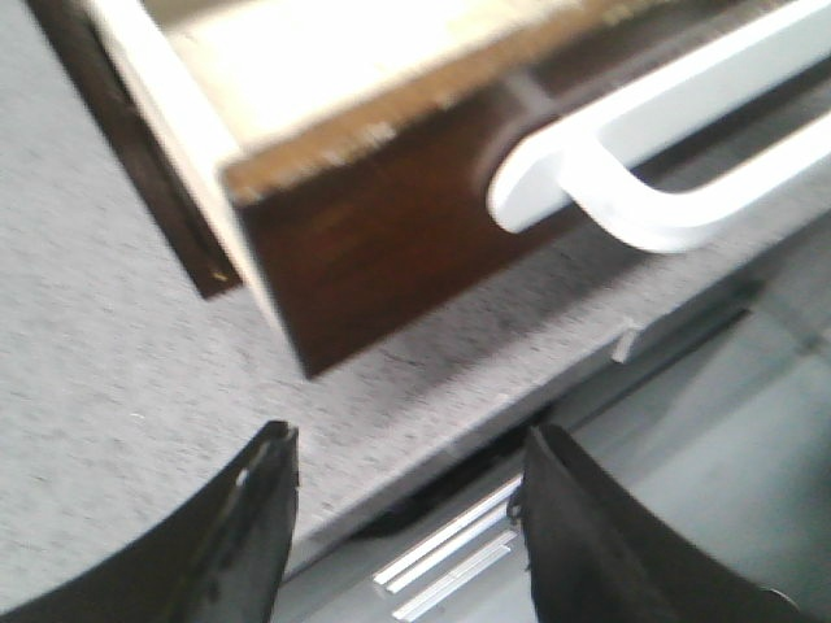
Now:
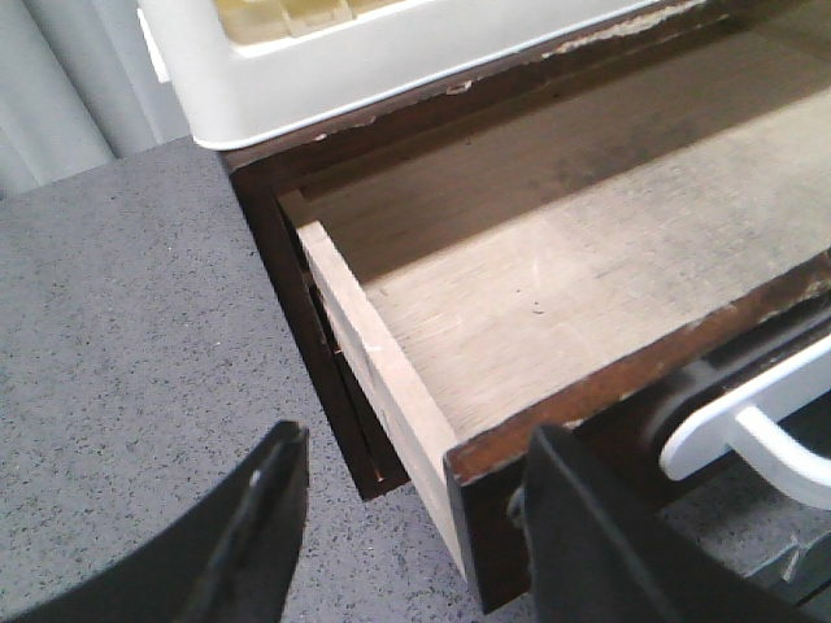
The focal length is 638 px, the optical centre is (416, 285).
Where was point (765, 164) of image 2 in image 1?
out of view
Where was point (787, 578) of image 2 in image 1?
[622, 359]
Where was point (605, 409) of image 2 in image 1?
[422, 120]
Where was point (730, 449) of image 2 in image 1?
[572, 201]
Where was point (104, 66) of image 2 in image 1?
out of view
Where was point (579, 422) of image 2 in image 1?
[391, 133]
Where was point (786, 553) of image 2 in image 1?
[620, 335]
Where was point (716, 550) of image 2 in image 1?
[554, 332]
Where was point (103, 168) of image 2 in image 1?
out of view
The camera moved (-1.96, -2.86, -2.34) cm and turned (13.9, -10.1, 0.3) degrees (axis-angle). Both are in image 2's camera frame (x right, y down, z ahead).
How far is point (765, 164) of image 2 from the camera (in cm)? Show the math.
Same point in image 1: out of view, so can't triangulate
Estimated depth ≈ 31.0 cm
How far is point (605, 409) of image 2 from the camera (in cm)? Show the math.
Same point in image 1: (422, 120)
Lens distortion: small
Without the rotation = (422, 120) rotated by (-13.9, 10.1, -0.3) degrees = (534, 277)
Shift in y = 277 − 409 = -132 px
Pixels from centre = 277 − 285 = -8 px
Depth = (focal length × move down − pixels from centre × move ahead) ÷ shift = (638 × (-2.86) − (-8) × (-2.34)) ÷ (-132) = (-1824.68 − 18.72) ÷ (-132) = -1843.4 ÷ (-132) = 14.0 cm
